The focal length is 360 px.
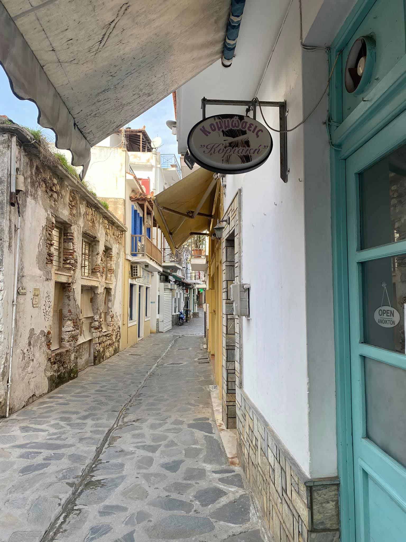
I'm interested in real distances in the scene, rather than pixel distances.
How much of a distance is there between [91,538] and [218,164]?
2.95 meters

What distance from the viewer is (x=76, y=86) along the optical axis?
247 cm

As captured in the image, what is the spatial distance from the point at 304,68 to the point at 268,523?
321 cm

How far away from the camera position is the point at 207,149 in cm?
241

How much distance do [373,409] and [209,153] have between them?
179 cm

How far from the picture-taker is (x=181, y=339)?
17984 mm

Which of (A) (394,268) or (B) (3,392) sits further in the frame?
(B) (3,392)

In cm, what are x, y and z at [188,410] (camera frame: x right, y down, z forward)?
(-25, 241, 615)

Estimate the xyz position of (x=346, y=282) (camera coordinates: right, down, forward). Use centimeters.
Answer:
(78, 6, 192)

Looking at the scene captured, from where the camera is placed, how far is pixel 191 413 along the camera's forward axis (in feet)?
19.7

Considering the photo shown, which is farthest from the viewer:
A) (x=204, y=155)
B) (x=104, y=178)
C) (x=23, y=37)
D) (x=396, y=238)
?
(x=104, y=178)

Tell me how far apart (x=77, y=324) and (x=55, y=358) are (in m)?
1.37

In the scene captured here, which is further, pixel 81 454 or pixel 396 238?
pixel 81 454

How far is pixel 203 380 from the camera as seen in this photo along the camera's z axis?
338 inches

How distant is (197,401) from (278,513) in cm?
441

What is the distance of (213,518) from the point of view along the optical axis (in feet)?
9.78

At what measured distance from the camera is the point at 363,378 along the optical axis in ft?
5.90

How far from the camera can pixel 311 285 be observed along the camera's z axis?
196 cm

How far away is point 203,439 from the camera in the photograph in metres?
4.80

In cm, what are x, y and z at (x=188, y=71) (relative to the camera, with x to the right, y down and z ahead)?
(-12, -173, 309)

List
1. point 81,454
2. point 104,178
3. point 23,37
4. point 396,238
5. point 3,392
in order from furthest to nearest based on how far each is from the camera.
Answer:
point 104,178 → point 3,392 → point 81,454 → point 23,37 → point 396,238

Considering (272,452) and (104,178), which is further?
(104,178)

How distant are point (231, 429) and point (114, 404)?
2.51 m
